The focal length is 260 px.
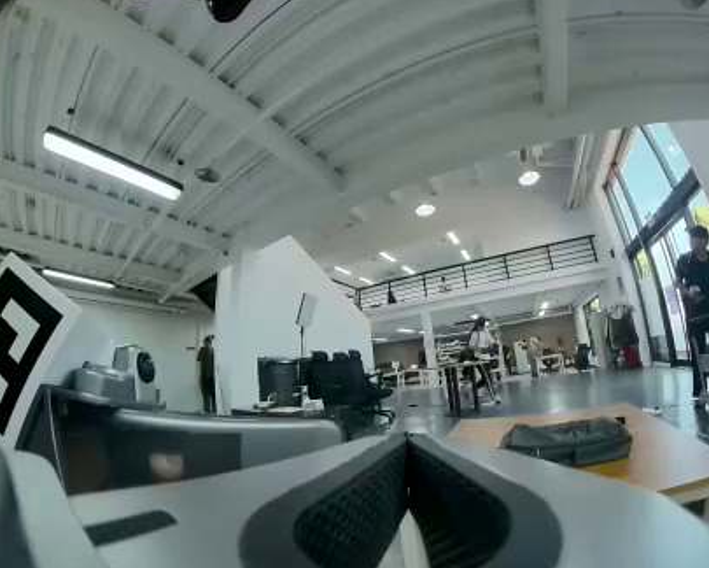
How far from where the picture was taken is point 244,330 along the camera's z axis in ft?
10.14

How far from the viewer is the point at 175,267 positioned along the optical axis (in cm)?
426.2

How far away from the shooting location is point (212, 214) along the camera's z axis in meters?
3.02

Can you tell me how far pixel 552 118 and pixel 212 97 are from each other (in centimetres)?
232.9

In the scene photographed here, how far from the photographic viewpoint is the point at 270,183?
257.3 centimetres

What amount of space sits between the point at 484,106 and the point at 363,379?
3904 mm

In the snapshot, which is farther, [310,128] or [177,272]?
[177,272]

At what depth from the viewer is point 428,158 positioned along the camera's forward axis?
1964mm

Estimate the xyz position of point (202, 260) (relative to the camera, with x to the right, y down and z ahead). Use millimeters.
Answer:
(-2311, -377, 3888)

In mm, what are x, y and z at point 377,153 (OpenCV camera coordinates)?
(169, -1148, 2222)

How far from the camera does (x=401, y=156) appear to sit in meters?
2.11

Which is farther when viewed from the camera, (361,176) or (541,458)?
(361,176)

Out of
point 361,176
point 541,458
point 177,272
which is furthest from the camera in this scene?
point 177,272

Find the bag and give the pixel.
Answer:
[566,440]

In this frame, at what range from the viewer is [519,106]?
1.57 m

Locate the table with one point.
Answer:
(681, 474)

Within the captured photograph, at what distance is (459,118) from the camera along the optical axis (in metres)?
1.79

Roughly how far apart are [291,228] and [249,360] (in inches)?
62.53

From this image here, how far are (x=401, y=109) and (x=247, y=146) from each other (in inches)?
50.01
